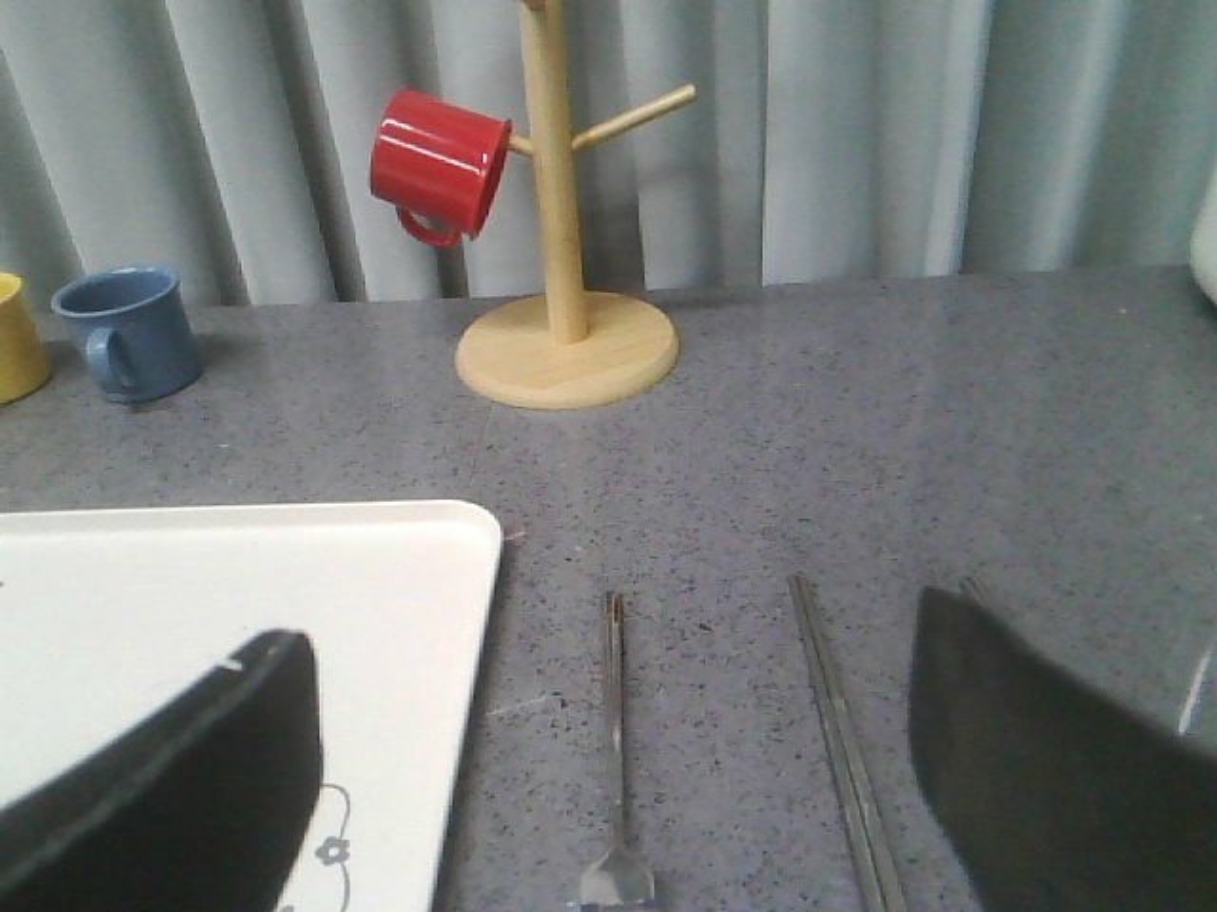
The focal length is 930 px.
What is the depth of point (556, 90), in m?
0.528
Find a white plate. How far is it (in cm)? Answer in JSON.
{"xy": [124, 603], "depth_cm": 44.0}
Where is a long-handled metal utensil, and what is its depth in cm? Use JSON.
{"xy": [618, 878], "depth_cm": 31.6}
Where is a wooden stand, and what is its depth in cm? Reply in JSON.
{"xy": [573, 346], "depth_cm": 61.3}
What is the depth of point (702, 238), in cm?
69.3
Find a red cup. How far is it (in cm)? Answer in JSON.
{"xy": [438, 151], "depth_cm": 52.7}
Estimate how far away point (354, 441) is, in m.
0.554
